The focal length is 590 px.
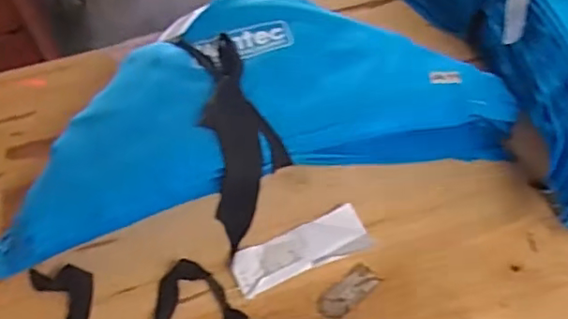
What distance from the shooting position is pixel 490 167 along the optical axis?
706 mm

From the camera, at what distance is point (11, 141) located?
31.76 inches

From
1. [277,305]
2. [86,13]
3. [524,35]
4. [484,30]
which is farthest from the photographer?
[86,13]

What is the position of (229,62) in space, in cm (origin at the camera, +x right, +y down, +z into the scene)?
(-6.7, -11.9, 72.0)

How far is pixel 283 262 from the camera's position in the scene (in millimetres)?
651

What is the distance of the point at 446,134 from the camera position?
702 mm

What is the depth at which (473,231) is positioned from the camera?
0.652 metres

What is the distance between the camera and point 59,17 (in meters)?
2.135

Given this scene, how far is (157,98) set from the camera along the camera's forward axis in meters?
0.708

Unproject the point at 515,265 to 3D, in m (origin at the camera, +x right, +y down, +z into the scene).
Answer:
(0.248, 0.113, 0.627)

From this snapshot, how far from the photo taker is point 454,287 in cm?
62.0

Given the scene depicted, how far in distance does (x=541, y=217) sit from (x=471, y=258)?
98mm

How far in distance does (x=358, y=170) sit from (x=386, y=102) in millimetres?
92

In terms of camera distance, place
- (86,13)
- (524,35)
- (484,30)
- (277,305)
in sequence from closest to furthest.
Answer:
(277,305) → (524,35) → (484,30) → (86,13)

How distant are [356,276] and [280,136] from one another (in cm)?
18.0

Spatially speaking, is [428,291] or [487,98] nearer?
[428,291]

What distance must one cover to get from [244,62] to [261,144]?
0.111 meters

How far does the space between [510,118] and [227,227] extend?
0.355m

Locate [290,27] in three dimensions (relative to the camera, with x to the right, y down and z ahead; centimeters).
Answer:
(0.8, -16.9, 75.3)

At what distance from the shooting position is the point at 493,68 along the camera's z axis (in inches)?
30.74

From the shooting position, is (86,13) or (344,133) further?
(86,13)

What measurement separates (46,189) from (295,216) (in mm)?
283

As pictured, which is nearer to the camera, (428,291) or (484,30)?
(428,291)
